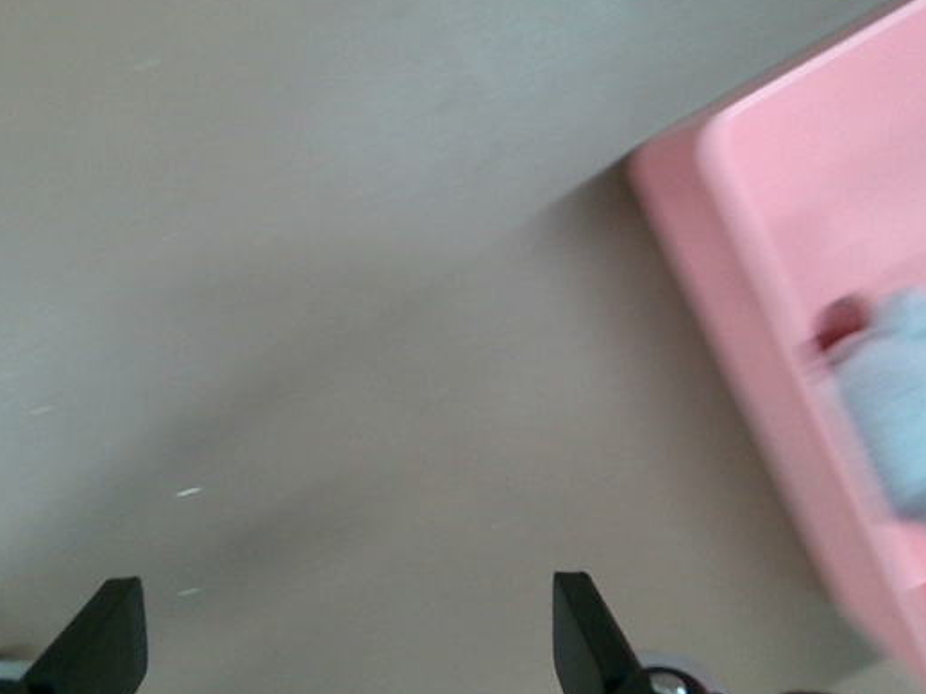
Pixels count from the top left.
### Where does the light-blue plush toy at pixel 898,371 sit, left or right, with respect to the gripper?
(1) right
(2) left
1

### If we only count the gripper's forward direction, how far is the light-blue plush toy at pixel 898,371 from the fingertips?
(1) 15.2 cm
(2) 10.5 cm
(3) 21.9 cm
1

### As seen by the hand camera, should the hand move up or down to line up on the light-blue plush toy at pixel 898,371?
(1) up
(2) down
1

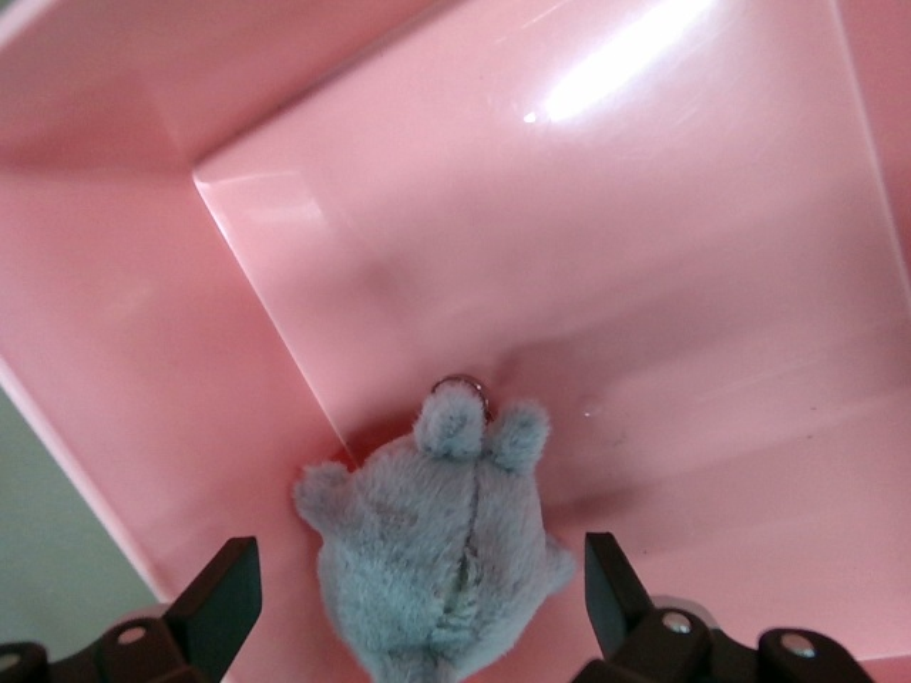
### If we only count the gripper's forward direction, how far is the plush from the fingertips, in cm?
1.1 cm

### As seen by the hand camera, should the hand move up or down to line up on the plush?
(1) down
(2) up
1

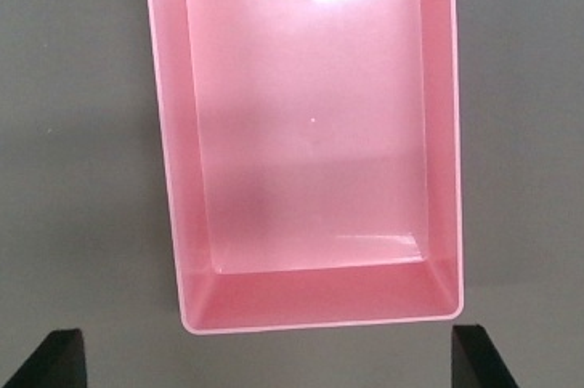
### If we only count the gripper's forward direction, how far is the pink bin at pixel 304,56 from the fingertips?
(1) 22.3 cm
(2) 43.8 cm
2

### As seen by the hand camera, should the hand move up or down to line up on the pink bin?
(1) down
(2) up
2

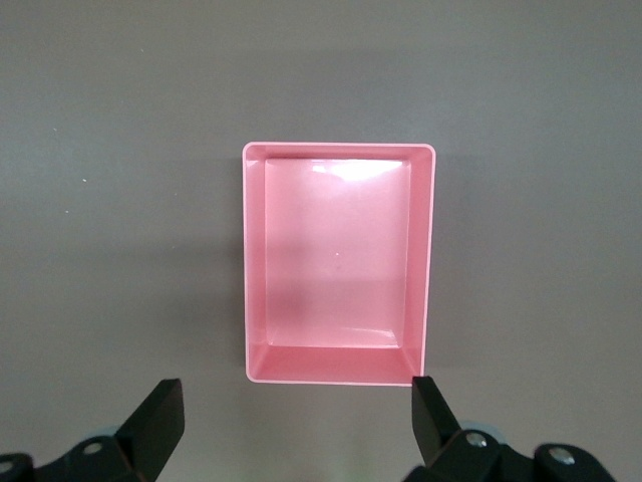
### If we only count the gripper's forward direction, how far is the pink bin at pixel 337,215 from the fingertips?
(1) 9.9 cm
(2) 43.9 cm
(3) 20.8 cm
2

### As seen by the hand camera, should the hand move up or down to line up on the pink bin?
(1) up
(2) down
1

